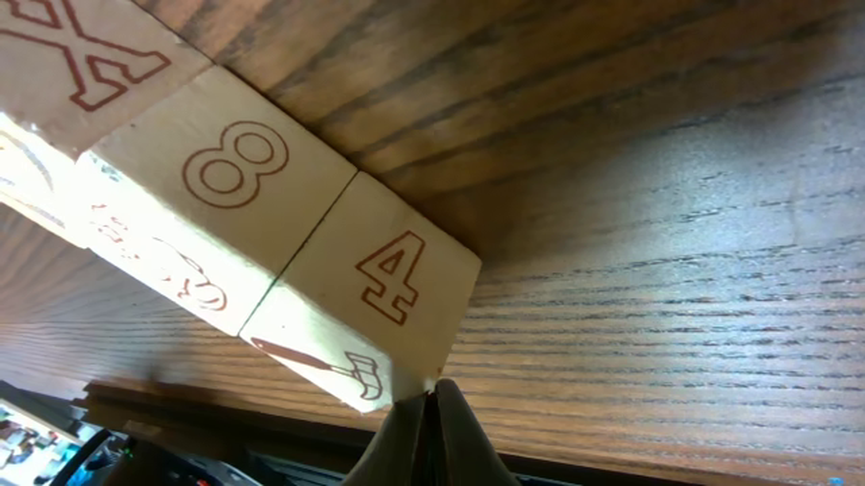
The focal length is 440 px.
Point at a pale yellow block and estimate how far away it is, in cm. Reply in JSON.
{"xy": [365, 303], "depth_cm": 7.4}
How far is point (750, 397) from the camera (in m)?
0.092
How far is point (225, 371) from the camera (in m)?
0.207
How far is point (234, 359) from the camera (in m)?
0.191
